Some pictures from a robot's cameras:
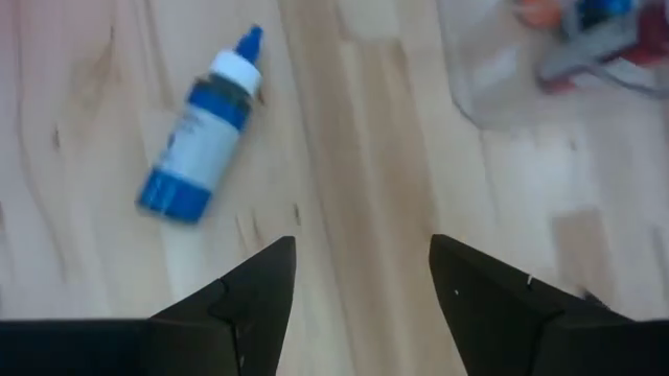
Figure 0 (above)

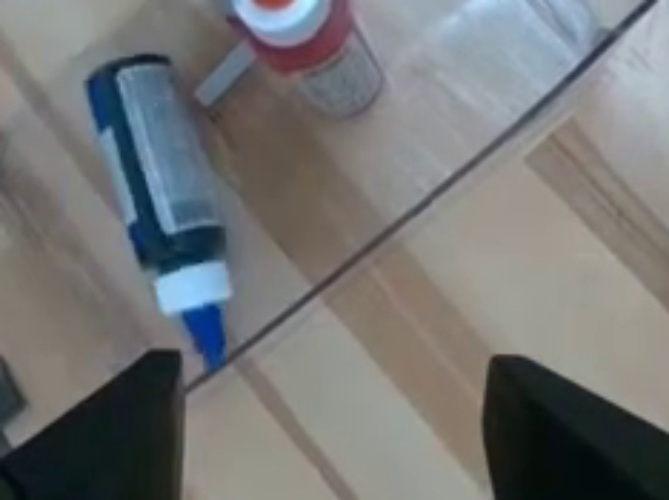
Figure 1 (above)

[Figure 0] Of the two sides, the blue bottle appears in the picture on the left.
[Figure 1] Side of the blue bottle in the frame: left.
